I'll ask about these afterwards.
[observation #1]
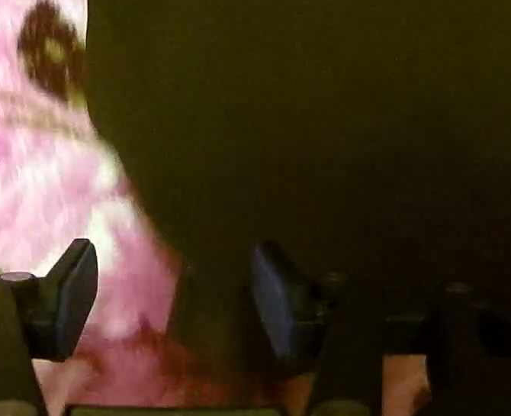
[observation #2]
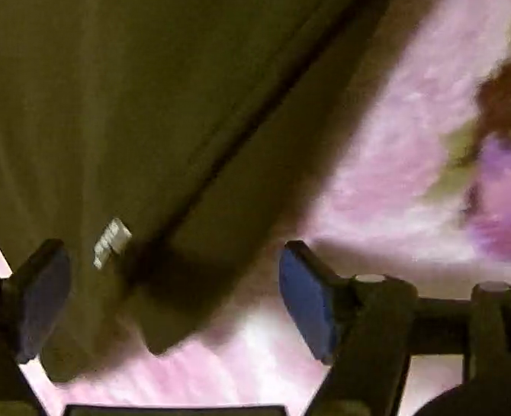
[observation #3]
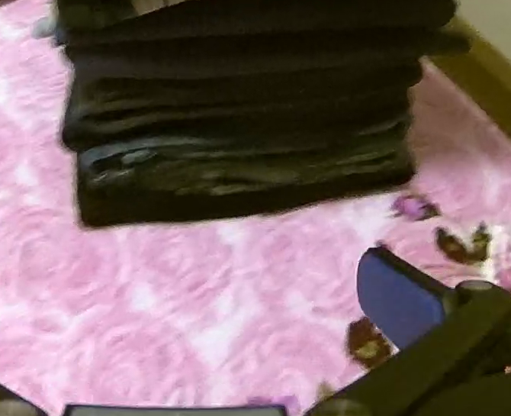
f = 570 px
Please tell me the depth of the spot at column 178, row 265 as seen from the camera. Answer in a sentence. The camera sees the spot at column 178, row 265 at a depth of 54.9 cm.
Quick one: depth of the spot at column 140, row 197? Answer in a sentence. The spot at column 140, row 197 has a depth from the camera of 54.7 cm.
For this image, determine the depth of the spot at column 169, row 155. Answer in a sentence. From the viewpoint of this photo, the spot at column 169, row 155 is 51.9 cm away.
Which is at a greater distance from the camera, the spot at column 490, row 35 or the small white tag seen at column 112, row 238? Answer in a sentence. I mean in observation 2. Of the spot at column 490, row 35 and the small white tag seen at column 112, row 238, the more distant from the viewpoint is the small white tag seen at column 112, row 238.
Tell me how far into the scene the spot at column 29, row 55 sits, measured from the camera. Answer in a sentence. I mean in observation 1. From the lens, the spot at column 29, row 55 is about 22.4 cm away.
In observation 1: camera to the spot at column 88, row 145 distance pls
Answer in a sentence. The range from the camera to the spot at column 88, row 145 is 22.3 cm.
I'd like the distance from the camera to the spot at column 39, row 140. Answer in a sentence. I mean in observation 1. Along the camera's viewing axis, the spot at column 39, row 140 is 22.1 cm out.
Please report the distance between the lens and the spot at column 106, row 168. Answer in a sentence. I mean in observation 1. The depth at the spot at column 106, row 168 is 22.3 cm.
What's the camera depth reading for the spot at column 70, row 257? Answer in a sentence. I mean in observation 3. Seen from the camera, the spot at column 70, row 257 lies at a depth of 53.8 cm.
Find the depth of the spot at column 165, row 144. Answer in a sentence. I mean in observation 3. The depth of the spot at column 165, row 144 is 50.5 cm.
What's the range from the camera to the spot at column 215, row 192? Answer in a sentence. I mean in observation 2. The spot at column 215, row 192 appears at a camera distance of 16.7 cm.
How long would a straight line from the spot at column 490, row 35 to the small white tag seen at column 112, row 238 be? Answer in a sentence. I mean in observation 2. Going straight from the spot at column 490, row 35 to the small white tag seen at column 112, row 238 covers 13.2 cm.
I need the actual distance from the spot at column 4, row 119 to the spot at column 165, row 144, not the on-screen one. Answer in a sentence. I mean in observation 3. From the spot at column 4, row 119 to the spot at column 165, row 144 it is 24.5 cm.
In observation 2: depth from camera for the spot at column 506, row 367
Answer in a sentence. From where the picture was taken, the spot at column 506, row 367 is about 7.0 cm away.
